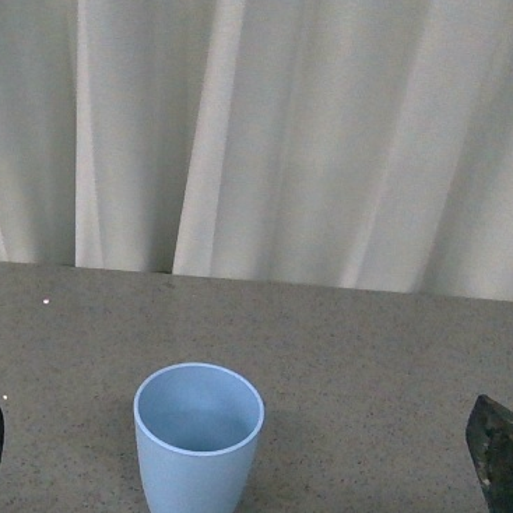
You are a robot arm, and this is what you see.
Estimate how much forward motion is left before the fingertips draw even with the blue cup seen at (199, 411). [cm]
about 21.6 cm
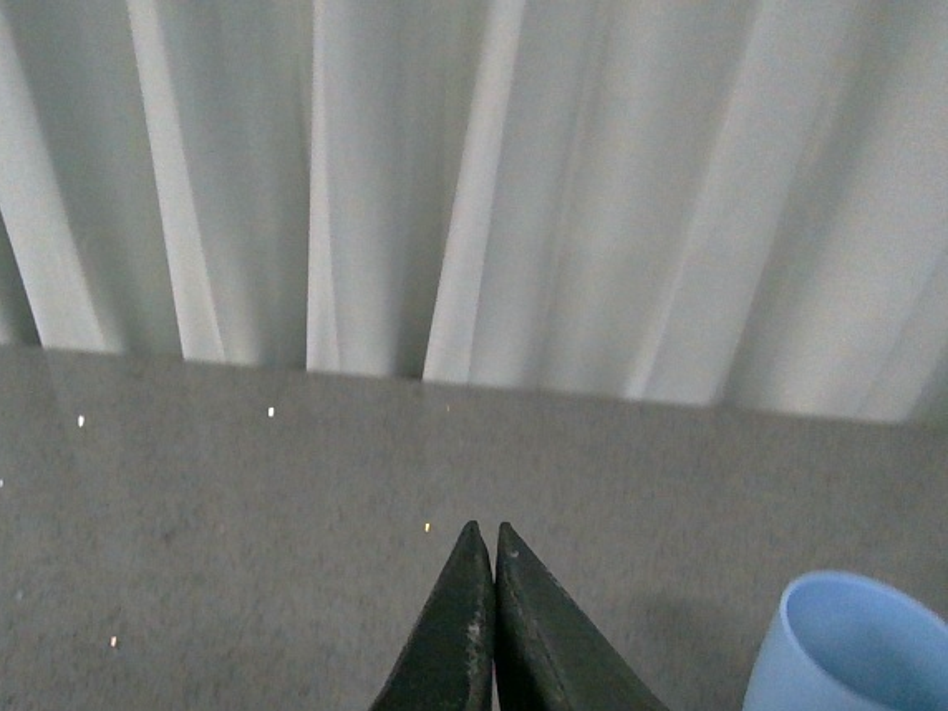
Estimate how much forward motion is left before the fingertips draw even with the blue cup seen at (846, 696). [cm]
about 9.8 cm
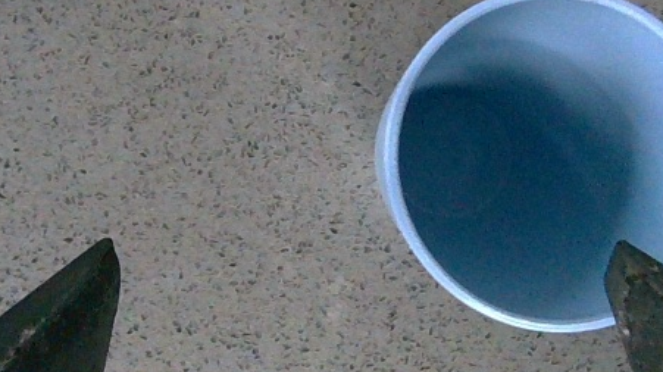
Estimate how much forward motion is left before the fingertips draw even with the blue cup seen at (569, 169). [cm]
about 8.3 cm
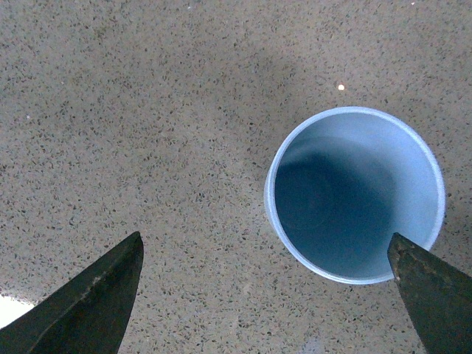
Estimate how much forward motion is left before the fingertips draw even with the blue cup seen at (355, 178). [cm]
about 9.2 cm
